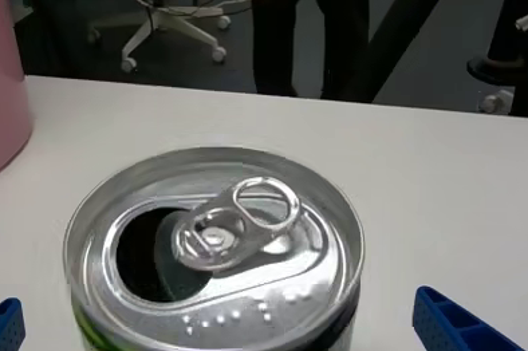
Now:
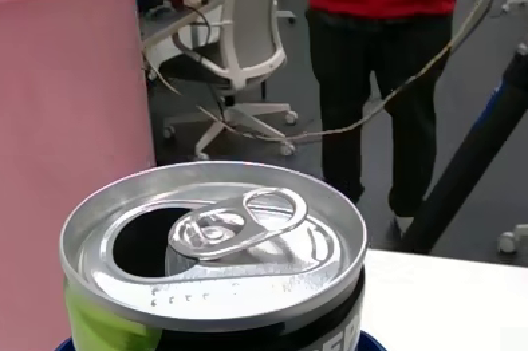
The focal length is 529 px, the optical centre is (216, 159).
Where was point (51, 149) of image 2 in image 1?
out of view
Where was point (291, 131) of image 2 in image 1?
[223, 36]
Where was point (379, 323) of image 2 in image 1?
hidden
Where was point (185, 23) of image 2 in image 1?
out of view
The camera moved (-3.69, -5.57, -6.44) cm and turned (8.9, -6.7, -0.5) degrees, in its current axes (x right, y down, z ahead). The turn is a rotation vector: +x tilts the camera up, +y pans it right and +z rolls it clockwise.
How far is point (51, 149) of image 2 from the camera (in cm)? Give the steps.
Match in image 1: out of view, so can't triangulate
Depth ≈ 26.8 cm
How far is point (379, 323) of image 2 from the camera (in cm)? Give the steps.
Match in image 1: hidden, so can't triangulate
Depth ≈ 33.8 cm
